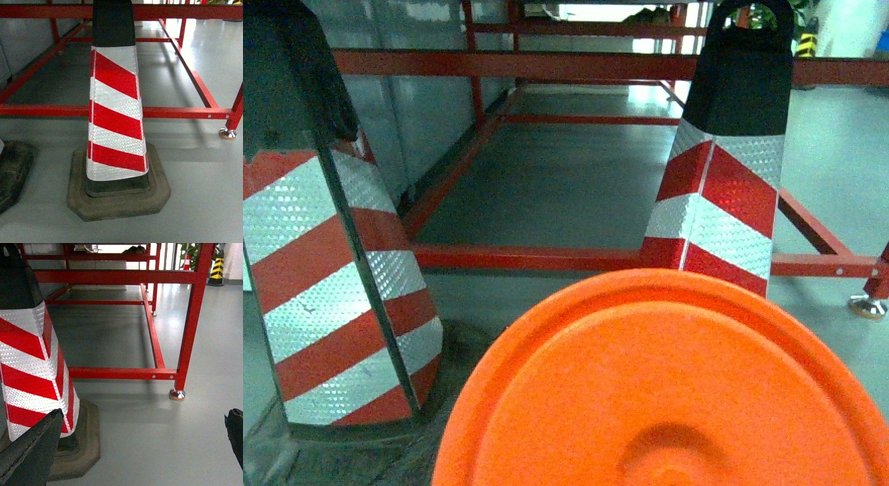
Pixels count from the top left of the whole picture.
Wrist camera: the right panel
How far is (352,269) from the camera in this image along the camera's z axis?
0.498 metres

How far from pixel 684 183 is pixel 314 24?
0.465m

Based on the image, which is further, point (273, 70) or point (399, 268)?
point (399, 268)

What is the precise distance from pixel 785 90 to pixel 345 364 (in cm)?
66.0

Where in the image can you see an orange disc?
(667,396)

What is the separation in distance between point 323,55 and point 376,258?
0.241 m

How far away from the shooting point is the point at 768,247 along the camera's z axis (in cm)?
54.9

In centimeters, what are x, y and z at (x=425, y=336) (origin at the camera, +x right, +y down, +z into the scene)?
(-24.0, 13.7, 66.3)

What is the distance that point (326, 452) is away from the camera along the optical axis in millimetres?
599

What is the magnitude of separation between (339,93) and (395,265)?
0.231 metres

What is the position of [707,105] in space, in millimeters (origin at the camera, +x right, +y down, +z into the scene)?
(161, -176, 485)

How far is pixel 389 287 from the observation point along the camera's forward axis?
55.4cm

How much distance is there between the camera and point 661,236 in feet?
1.937

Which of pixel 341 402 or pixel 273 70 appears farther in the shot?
pixel 341 402

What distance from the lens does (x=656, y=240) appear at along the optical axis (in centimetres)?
60.7

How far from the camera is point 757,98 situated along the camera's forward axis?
1.533 ft

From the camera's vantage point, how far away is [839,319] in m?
0.980

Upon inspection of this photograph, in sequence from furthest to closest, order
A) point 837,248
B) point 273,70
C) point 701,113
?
point 837,248, point 701,113, point 273,70
